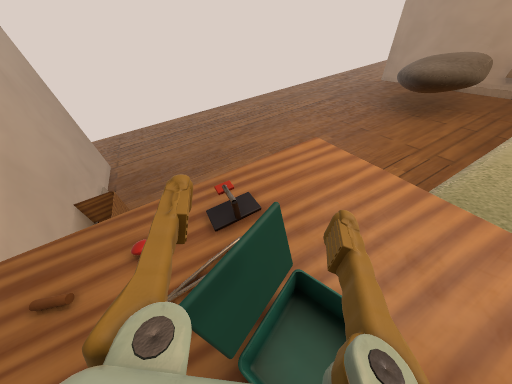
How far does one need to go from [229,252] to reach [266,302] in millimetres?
111

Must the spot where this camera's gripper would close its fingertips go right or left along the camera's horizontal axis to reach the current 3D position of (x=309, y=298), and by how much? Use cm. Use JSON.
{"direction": "right", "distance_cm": 7.9}

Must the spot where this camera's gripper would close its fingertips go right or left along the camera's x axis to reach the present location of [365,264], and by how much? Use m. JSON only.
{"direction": "right", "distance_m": 0.051}

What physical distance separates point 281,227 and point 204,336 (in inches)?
4.73

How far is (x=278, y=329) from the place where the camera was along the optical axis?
260 millimetres

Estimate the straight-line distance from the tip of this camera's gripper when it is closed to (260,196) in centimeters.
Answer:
33.7

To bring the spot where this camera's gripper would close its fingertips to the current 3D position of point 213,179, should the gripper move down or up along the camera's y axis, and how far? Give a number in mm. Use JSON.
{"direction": "up", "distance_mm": 50}

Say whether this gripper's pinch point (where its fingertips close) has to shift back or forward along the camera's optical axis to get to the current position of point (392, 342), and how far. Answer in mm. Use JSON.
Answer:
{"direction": "back", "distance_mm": 74}

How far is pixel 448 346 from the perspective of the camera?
0.762ft

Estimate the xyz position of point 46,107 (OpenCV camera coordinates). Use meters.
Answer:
(-1.721, -0.694, 1.492)

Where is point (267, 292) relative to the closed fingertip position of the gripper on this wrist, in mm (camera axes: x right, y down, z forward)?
(9, 107, 81)

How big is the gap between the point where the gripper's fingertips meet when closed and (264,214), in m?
0.047

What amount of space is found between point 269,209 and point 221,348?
0.454 ft

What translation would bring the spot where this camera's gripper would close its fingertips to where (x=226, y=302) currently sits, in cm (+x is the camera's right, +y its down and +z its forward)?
(-3.1, 8.5, 2.6)

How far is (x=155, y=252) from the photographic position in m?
0.070

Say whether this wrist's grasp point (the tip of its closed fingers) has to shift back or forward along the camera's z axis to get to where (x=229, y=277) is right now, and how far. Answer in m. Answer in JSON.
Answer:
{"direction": "forward", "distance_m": 0.021}

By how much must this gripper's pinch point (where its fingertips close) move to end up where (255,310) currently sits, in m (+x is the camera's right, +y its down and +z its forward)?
(-0.005, 0.121, 0.069)

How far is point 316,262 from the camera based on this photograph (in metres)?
0.330

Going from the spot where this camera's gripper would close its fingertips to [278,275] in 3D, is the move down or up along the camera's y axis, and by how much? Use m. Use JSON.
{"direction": "down", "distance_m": 0.092}

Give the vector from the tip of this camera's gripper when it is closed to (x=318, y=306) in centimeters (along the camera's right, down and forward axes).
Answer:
(9.0, 16.1, 14.0)
